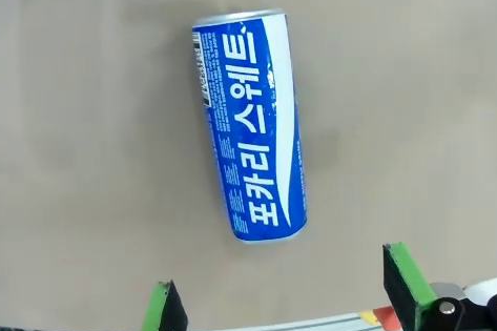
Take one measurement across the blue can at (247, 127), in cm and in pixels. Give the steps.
Actual size ≈ 4.8 cm
Edges: (211, 132), (298, 121)
Apparent size = √((298 - 211)² + (132 - 121)²) = 88 px
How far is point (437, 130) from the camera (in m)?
0.295
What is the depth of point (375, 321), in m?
0.447
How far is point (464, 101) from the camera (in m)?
0.293
